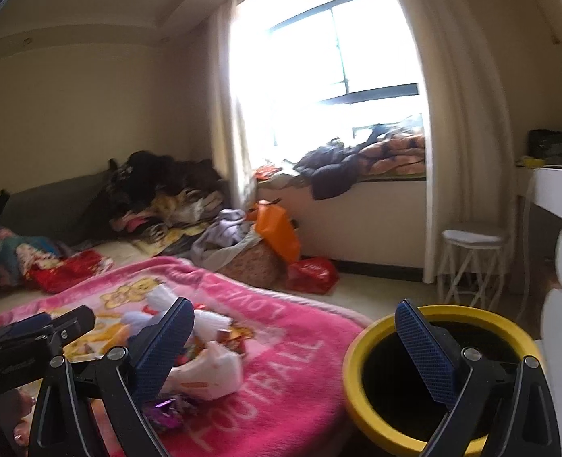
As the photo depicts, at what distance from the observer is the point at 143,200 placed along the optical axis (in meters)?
1.615

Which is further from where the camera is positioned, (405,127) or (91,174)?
(91,174)

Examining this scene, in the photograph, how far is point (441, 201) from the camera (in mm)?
1027

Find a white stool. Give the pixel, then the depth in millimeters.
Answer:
(474, 262), 793 millimeters

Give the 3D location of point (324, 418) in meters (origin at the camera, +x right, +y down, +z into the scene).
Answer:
(0.046, 0.215, 0.217)

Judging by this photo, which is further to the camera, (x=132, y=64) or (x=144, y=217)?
(x=132, y=64)

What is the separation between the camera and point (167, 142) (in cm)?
245.0

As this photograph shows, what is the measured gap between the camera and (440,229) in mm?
1046

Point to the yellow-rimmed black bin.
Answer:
[392, 385]

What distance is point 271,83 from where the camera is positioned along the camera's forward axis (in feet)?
8.297

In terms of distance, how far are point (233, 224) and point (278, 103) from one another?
168.4 centimetres

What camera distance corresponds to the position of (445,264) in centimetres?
100.1

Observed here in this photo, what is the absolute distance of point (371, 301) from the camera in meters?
1.308

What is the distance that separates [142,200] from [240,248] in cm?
84.3

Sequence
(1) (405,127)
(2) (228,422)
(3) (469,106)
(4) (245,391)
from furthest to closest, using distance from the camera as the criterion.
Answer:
1. (1) (405,127)
2. (3) (469,106)
3. (4) (245,391)
4. (2) (228,422)

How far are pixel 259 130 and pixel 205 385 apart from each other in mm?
2249

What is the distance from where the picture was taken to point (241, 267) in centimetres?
155.1

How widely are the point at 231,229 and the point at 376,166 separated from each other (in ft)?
3.297

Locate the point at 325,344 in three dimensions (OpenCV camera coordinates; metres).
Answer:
(0.065, 0.175, 0.340)
